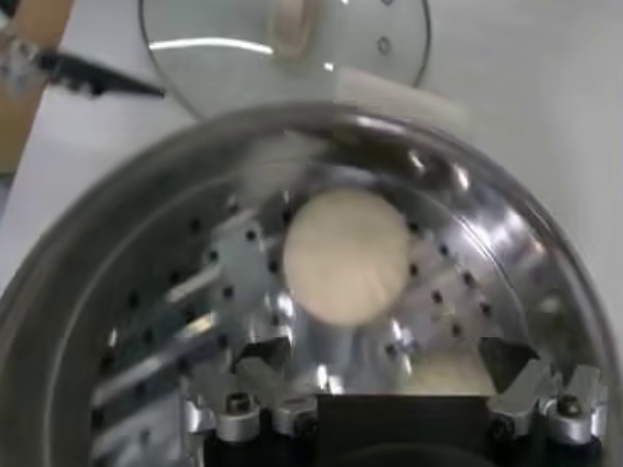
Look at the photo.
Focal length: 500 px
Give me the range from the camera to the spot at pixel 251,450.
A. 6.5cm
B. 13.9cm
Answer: B. 13.9cm
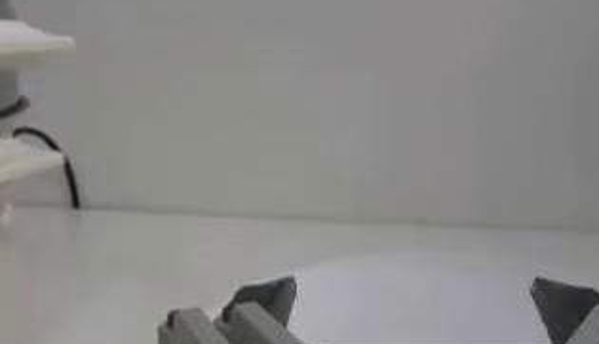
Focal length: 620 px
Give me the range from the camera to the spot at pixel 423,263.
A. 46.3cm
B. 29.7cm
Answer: A. 46.3cm
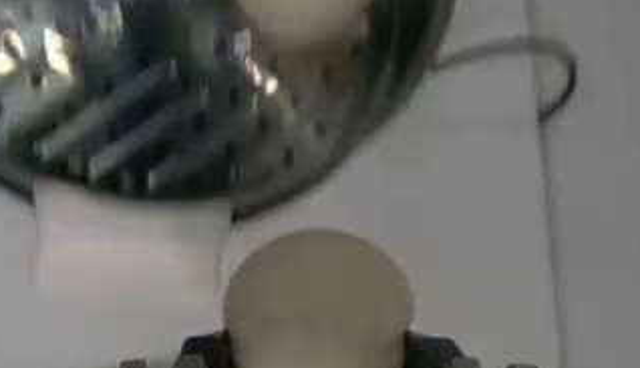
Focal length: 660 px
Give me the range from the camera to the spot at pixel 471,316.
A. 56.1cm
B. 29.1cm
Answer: A. 56.1cm
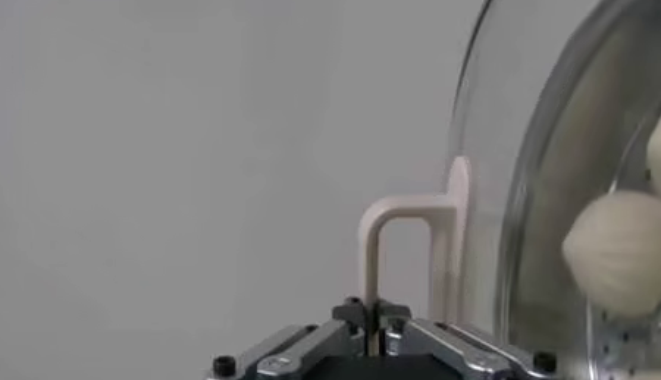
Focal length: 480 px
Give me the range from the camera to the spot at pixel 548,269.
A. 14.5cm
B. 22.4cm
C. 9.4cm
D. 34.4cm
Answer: D. 34.4cm
